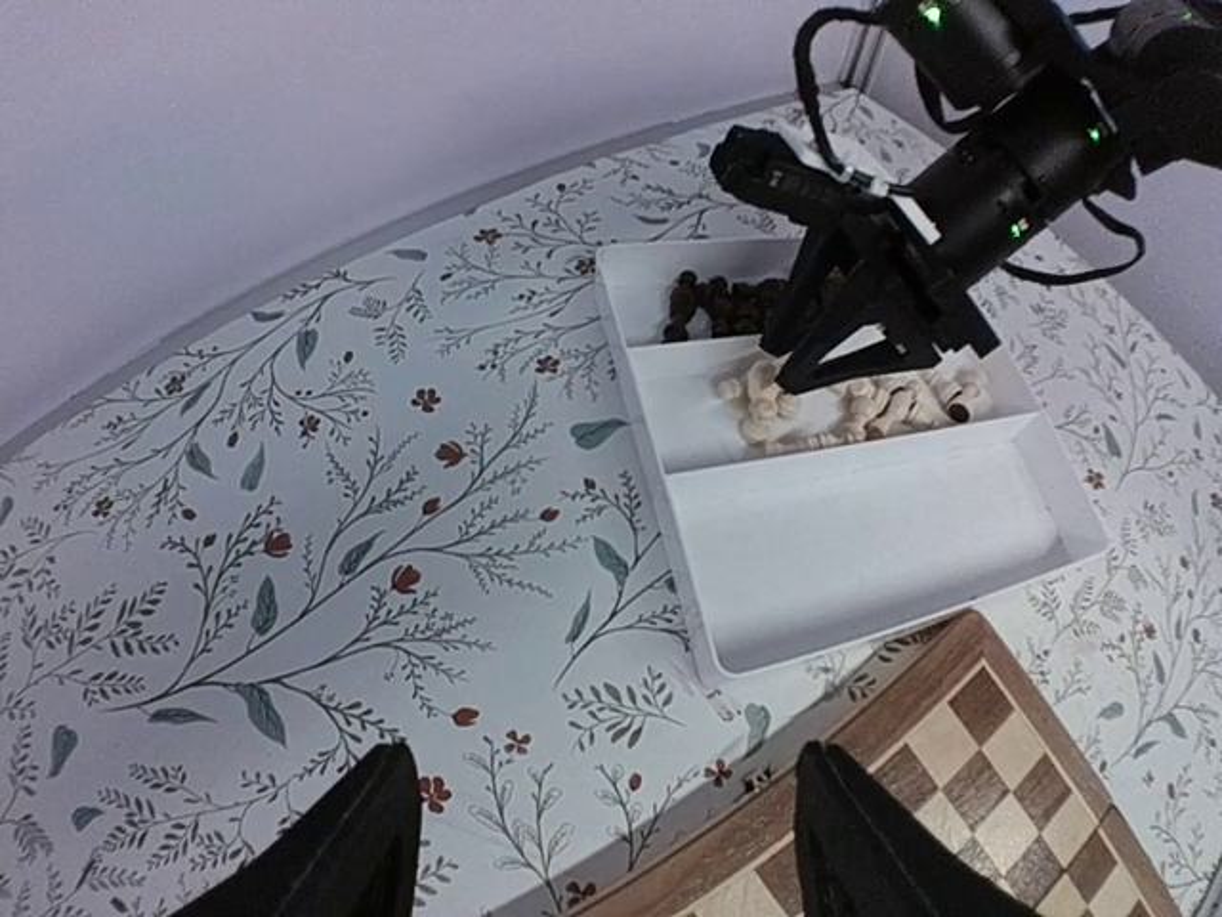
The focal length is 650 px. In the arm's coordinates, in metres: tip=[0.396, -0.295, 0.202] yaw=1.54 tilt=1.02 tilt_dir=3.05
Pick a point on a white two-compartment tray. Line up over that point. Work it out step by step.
White two-compartment tray: pixel (804, 554)
Where the gripper would land: (566, 805)
Gap right in the image ≈ 0.122 m
Gap up in the image ≈ 0.124 m
Image right, in the arm's axes = (cos(yaw), sin(yaw)) = (cos(1.54), sin(1.54)) = (0.031, 1.000)
Image up, in the arm's axes = (-sin(yaw), cos(yaw)) = (-1.000, 0.031)
Move = gap right * image right + gap up * image up = 0.122 * (0.031, 1.000) + 0.124 * (-1.000, 0.031) = (-0.120, 0.126) m
Target = tip + move = (0.396, -0.295) + (-0.120, 0.126) = (0.276, -0.169) m
Length of the move = sqrt((-0.120)^2 + 0.126^2) = 0.174 m
Already lined up (within 0.02 m)? 0.174 >= 0.02, so no
